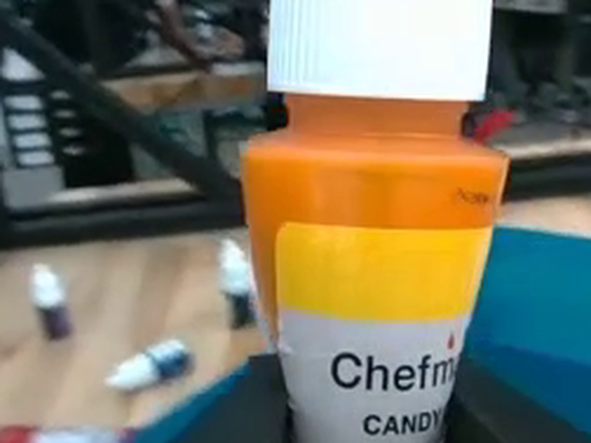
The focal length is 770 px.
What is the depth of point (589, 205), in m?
0.633
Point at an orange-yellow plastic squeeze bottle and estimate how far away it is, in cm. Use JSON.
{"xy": [369, 188], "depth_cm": 8.3}
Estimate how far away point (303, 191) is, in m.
0.085
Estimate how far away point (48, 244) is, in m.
0.674
